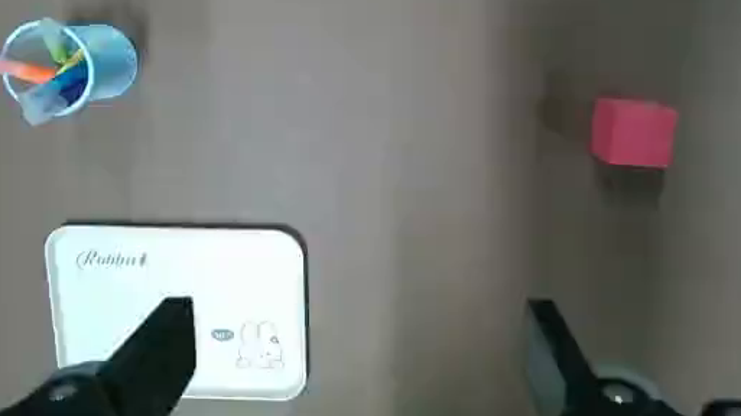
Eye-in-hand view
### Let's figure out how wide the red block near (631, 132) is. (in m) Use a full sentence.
For the red block near (631, 132), the width is 0.080 meters.

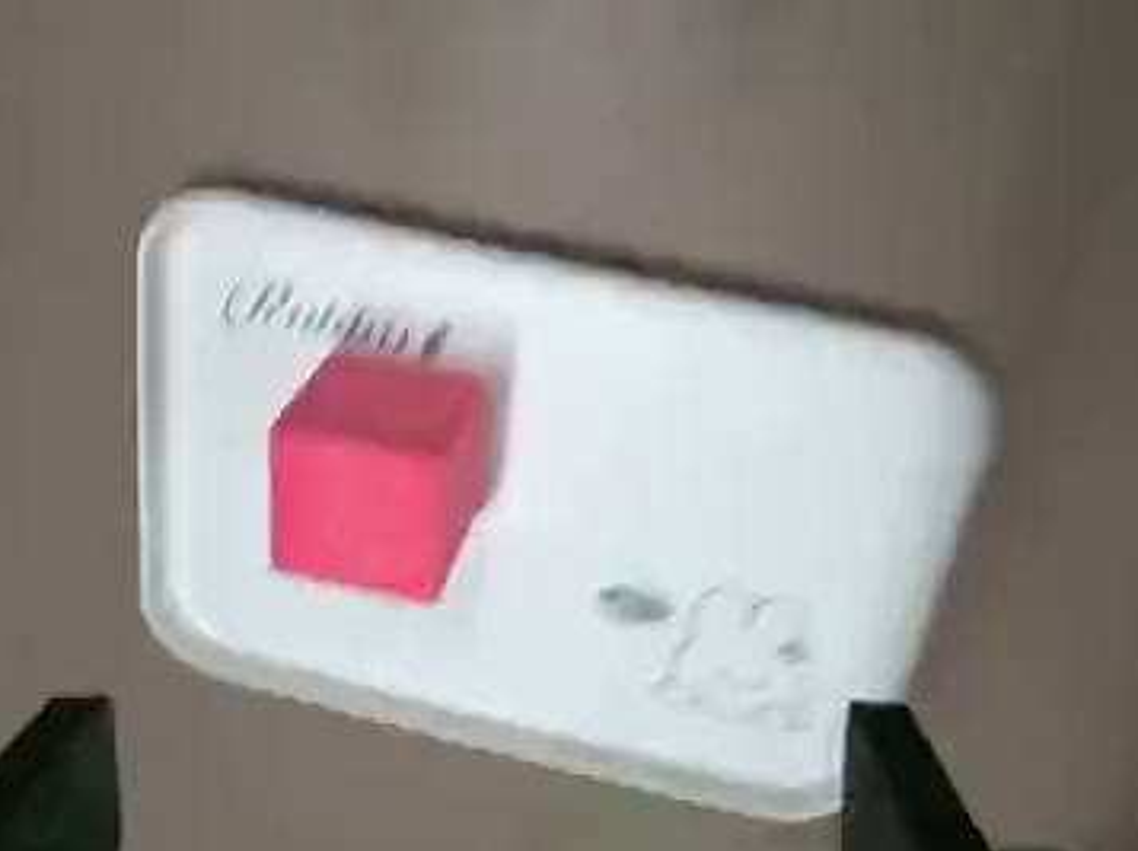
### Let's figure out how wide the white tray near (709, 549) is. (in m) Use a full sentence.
For the white tray near (709, 549), the width is 0.311 meters.

